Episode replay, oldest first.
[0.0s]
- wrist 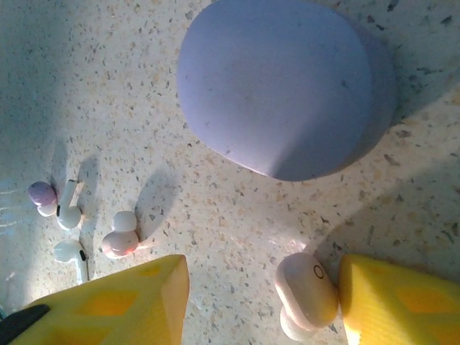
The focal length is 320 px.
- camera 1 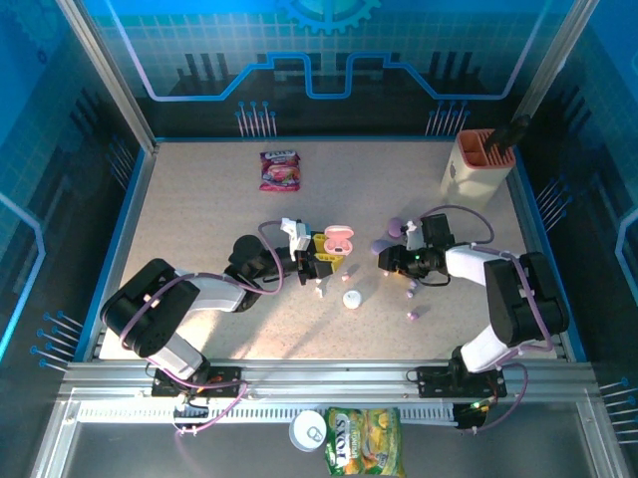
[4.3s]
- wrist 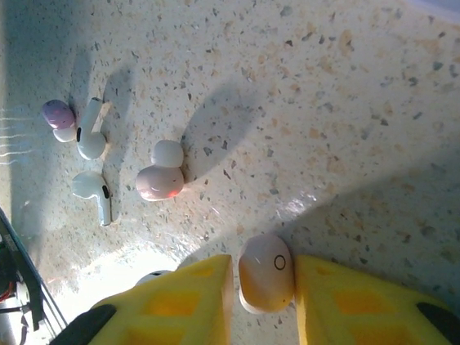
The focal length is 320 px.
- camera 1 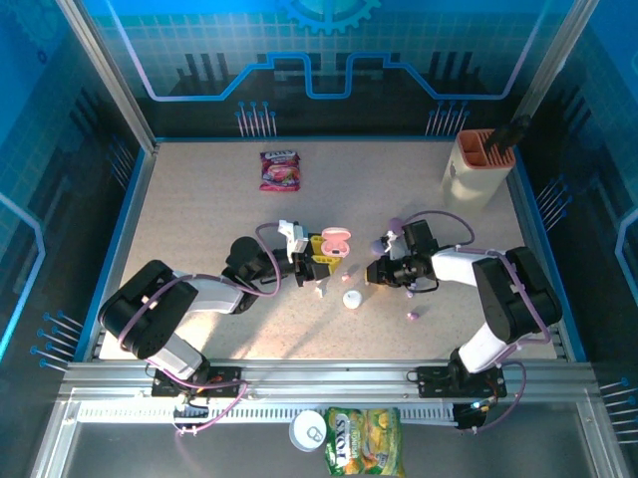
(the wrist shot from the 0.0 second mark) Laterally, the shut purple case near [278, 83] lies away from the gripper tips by 3 millimeters to the right.
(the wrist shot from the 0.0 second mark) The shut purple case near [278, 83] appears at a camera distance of 69 millimeters.
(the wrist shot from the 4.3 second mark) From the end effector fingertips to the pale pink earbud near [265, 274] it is 5 millimeters.
